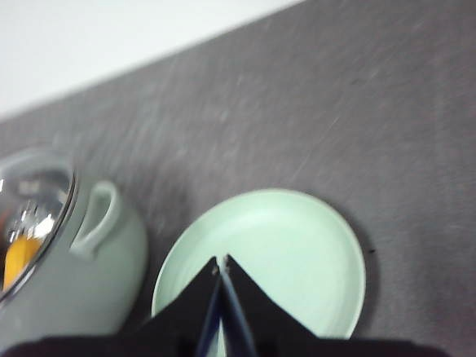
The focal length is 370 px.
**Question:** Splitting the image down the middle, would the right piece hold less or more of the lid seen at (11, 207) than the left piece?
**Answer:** less

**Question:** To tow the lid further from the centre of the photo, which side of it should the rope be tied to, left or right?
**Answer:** left

